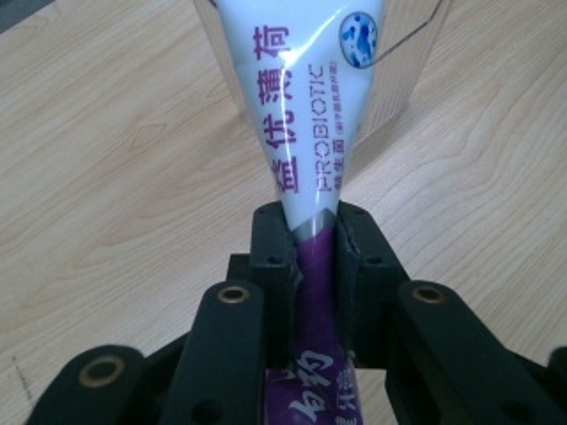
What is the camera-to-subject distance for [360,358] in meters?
0.082

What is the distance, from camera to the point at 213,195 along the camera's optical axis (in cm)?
26.0

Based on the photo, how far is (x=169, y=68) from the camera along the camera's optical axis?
306mm

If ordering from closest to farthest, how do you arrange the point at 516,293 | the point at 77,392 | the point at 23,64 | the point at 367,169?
the point at 77,392, the point at 516,293, the point at 367,169, the point at 23,64

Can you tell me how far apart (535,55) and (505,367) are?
0.312 meters

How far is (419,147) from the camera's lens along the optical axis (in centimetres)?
26.5

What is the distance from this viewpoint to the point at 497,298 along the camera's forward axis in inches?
8.88

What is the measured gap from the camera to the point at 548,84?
0.915ft

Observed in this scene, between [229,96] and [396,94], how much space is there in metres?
0.122

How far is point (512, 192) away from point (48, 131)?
33.5 centimetres

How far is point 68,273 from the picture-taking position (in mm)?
246

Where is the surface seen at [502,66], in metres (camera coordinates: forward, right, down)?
(0.287, 0.161, -0.108)

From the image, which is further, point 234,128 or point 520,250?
point 234,128

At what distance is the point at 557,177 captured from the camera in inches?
9.90

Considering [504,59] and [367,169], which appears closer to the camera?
[367,169]

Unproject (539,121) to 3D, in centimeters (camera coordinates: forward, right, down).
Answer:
(26.8, 17.5, -6.2)

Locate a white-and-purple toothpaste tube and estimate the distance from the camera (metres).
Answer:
(305, 114), 0.086 metres

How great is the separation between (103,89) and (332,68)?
0.275m
